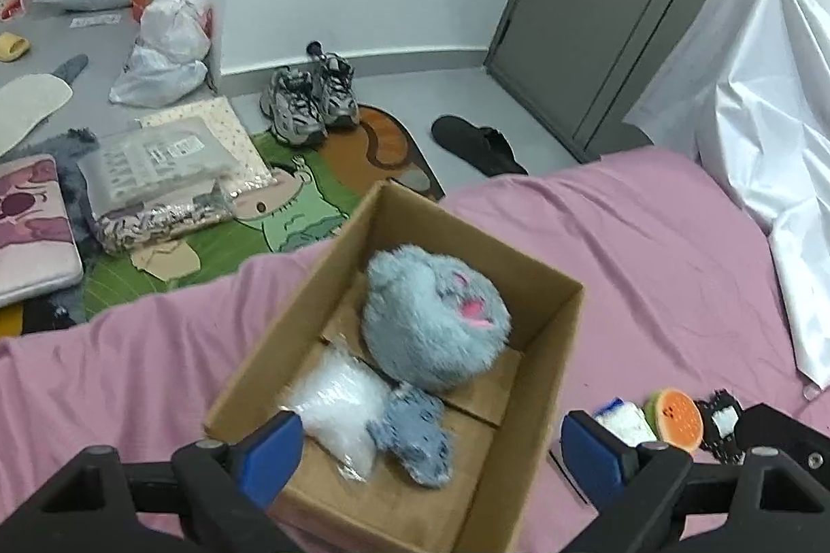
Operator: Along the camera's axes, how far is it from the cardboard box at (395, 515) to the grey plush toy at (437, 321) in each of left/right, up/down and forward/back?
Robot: Right 0.024 m, up 0.114 m, forward 0.007 m
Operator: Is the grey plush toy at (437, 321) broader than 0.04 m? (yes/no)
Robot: Yes
